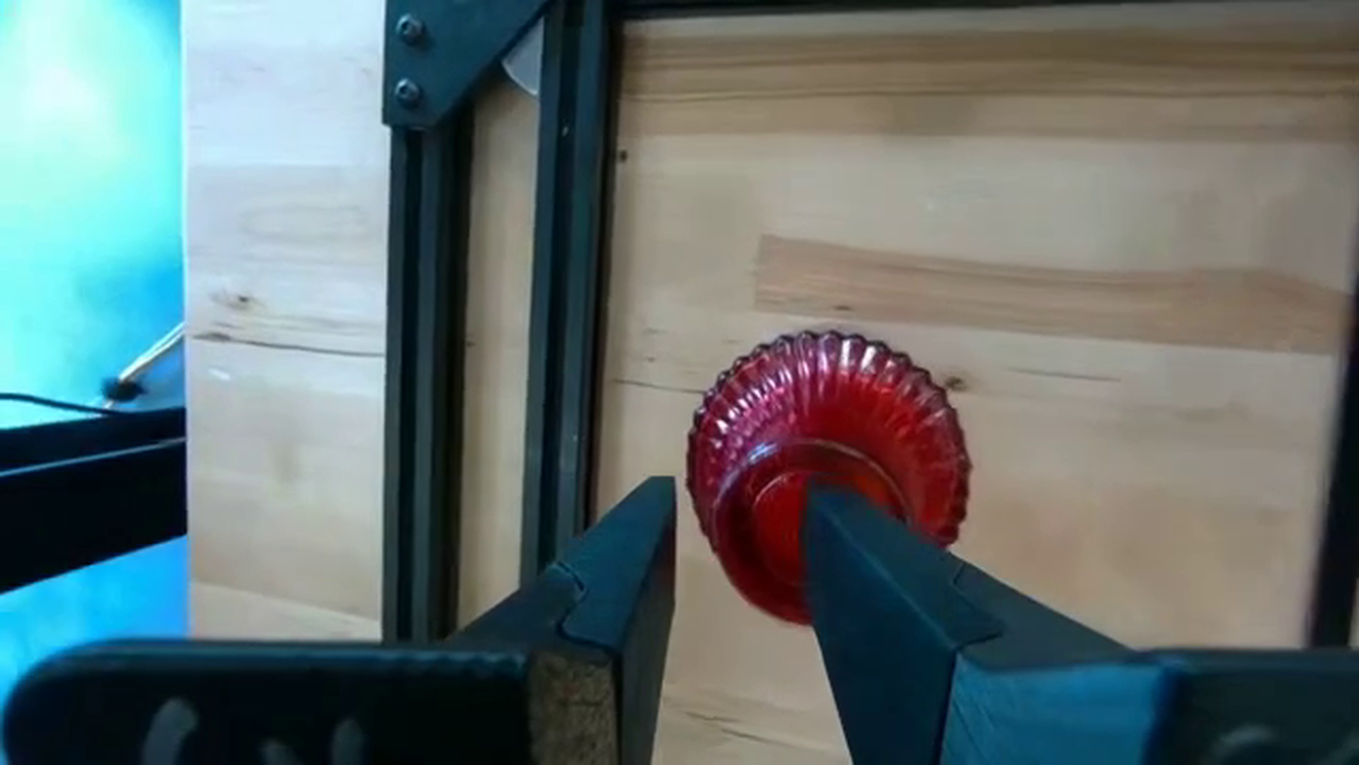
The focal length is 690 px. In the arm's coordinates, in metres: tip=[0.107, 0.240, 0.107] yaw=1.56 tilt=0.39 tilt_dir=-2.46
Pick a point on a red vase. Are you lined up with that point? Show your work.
Red vase: at (822, 413)
Spot straight below the gripper: (747, 508)
Error right in the picture ≈ 0.011 m
Error up in the picture ≈ 0.014 m
Picture right, in the arm's axes = (cos(yaw), sin(yaw)) = (cos(1.56), sin(1.56)) = (0.011, 1.000)
Picture up, in the arm's axes = (-sin(yaw), cos(yaw)) = (-1.000, 0.011)
Move = error right × picture right + error up × picture up = 0.011 × (0.011, 1.000) + 0.014 × (-1.000, 0.011) = (-0.014, 0.011) m
Target = tip + move = (0.107, 0.240) + (-0.014, 0.011) = (0.093, 0.251) m
Length of the move = √((-0.014)² + 0.011²) = 0.018 m
Lined up (within 0.02 m)? 0.018 < 0.02, so yes
